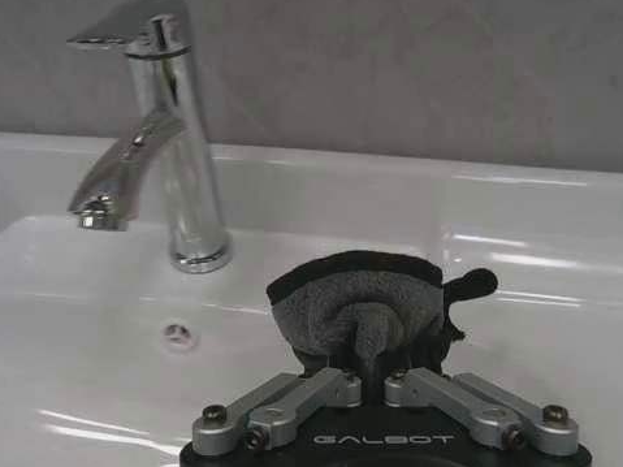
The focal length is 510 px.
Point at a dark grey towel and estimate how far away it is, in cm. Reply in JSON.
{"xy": [366, 312], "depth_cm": 19.3}
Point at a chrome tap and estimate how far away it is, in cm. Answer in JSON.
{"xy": [148, 27], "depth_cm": 27.0}
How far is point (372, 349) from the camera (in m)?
0.184
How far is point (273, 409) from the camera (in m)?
0.132
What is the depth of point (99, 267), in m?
0.391
